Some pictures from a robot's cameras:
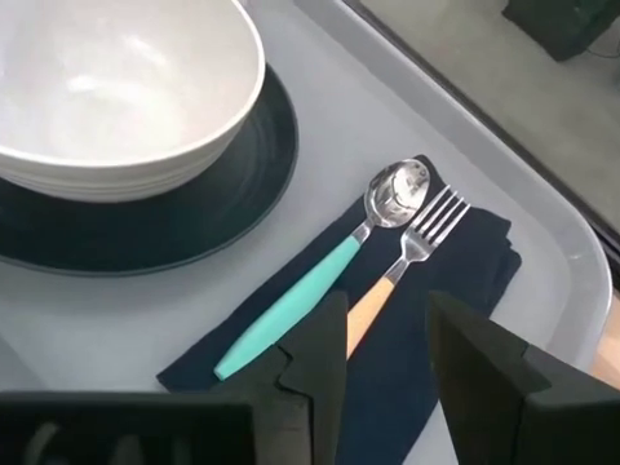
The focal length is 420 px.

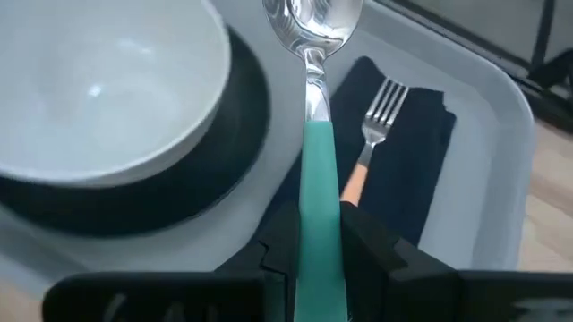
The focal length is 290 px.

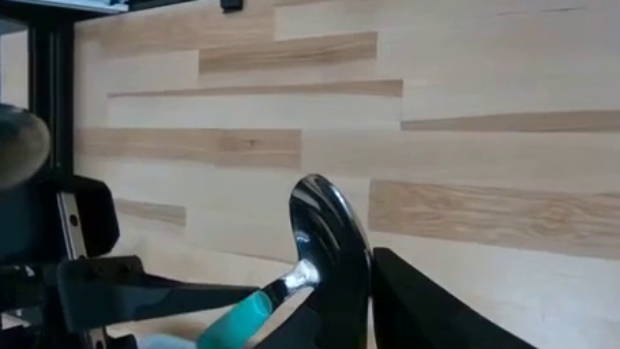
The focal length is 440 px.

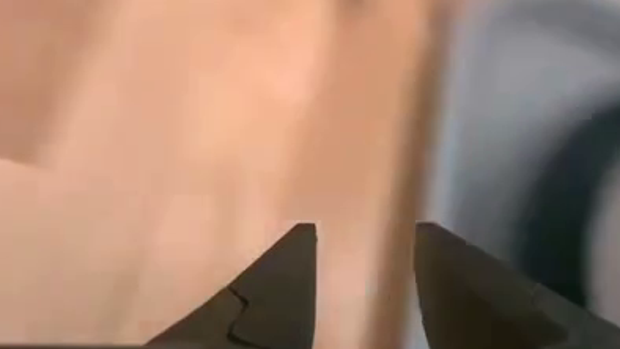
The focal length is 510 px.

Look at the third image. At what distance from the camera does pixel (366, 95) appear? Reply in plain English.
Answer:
Pixel (366, 95) is at a depth of 39.8 cm.
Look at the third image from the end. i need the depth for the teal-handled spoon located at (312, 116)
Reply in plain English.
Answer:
The camera sees the teal-handled spoon located at (312, 116) at a depth of 11.4 cm.
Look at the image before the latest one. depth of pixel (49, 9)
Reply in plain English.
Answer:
Pixel (49, 9) is at a depth of 56.5 cm.
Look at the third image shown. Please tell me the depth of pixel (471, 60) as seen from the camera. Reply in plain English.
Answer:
The estimated depth of pixel (471, 60) from the camera is 35.0 cm.
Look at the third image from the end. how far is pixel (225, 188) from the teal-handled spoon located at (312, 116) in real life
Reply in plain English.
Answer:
The actual distance between the teal-handled spoon located at (312, 116) and pixel (225, 188) is close to 10.3 cm.
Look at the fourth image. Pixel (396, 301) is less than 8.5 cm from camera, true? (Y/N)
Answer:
N
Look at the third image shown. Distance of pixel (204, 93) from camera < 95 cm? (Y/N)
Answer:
Y
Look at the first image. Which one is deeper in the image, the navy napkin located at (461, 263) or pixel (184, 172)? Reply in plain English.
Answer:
Between pixel (184, 172) and the navy napkin located at (461, 263), the object deeper in the scene is the navy napkin located at (461, 263).
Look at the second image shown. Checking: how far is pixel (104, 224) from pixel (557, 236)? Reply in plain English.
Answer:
Taking depth into account, pixel (104, 224) and pixel (557, 236) are 35.9 cm apart.
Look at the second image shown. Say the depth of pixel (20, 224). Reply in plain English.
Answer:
From where the picture was taken, pixel (20, 224) is about 19.0 cm away.
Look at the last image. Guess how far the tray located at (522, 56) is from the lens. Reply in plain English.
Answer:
Seen from the camera, the tray located at (522, 56) lies at a depth of 24.3 cm.
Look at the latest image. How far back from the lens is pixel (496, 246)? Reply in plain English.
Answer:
The camera's distance to pixel (496, 246) comes out to 21.4 cm.
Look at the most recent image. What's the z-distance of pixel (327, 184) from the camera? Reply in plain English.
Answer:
Pixel (327, 184) is at a depth of 20.5 cm.
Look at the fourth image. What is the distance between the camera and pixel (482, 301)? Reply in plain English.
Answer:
The camera is separated from pixel (482, 301) by 7.2 cm.
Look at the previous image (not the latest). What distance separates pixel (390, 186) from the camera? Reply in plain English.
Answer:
The camera depth at pixel (390, 186) is 38.6 cm.
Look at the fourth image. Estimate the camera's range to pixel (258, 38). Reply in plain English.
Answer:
From the look of it, pixel (258, 38) is 21.1 cm from the camera.
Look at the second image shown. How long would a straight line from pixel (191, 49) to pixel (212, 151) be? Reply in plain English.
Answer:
The segment joining pixel (191, 49) and pixel (212, 151) has a length of 7.4 cm.
